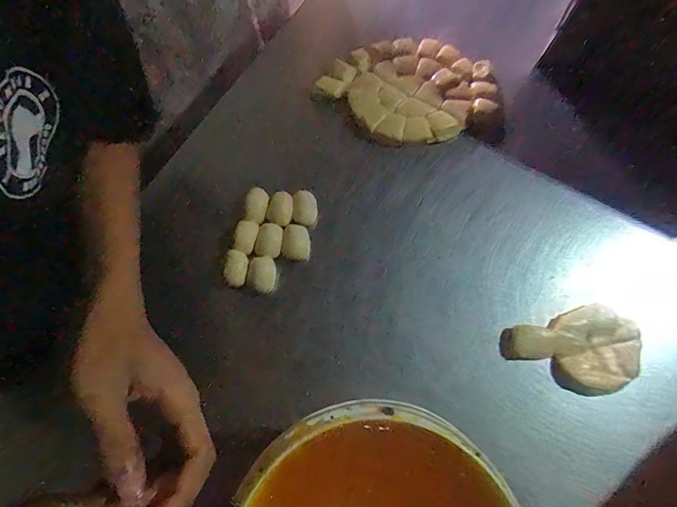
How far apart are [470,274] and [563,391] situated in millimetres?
173

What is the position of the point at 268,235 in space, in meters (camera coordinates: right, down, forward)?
(-0.092, -0.024, 0.501)

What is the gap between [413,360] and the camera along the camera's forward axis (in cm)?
47.0

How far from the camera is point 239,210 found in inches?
19.78

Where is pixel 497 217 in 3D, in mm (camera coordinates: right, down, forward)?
(216, -49, 524)

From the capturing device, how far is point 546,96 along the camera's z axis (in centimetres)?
61.9

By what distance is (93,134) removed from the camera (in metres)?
0.40

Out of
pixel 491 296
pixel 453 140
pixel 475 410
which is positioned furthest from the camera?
pixel 453 140

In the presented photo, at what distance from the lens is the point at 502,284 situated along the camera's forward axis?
496mm

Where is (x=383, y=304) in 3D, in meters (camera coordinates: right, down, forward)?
(0.058, 0.066, 0.501)

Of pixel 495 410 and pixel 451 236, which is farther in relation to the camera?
pixel 451 236

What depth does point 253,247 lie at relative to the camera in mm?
492

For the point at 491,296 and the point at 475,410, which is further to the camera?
the point at 491,296

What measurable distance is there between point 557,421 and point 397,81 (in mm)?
498

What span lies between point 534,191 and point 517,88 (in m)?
0.20

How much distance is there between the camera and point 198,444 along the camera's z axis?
0.748 feet

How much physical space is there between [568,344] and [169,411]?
0.45 m

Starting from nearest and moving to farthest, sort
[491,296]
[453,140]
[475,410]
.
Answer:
[475,410] < [491,296] < [453,140]

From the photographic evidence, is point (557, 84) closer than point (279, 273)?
No

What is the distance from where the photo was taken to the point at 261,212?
1.660ft

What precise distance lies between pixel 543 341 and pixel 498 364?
0.06 metres

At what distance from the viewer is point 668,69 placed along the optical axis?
0.41 m

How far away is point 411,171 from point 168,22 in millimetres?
643
